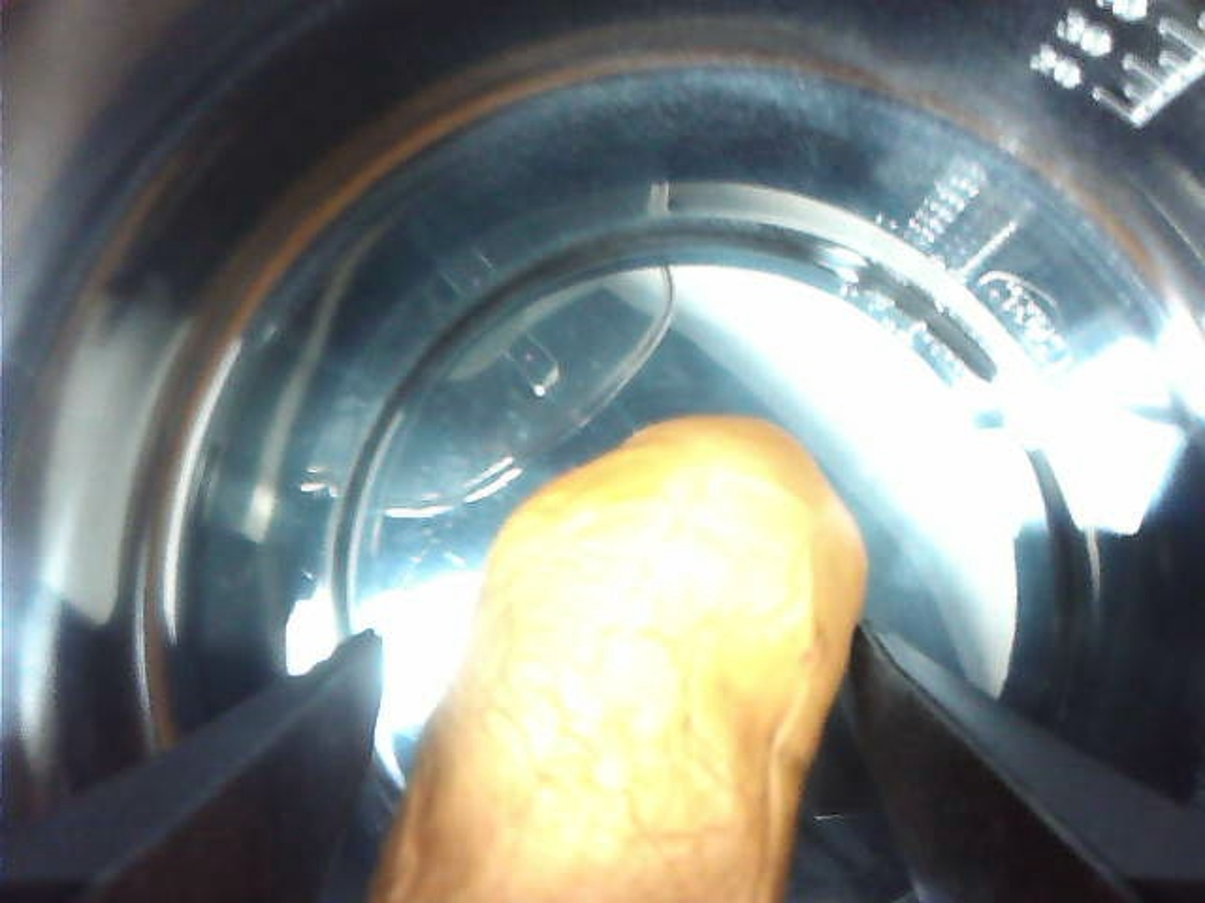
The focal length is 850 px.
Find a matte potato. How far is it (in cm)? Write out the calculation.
Location: (641, 678)
Endpoints: (470, 634), (819, 731)
Apparent size = sqrt((819 - 470)**2 + (731 - 634)**2) = 362 px
Physical size ~ 4.0 cm
Distance = focal length * physical size / apparent size = 850 * 4.0 / 362 = 9.4 cm
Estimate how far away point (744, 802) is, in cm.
8.9
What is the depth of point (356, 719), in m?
0.110
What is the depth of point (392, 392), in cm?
16.8
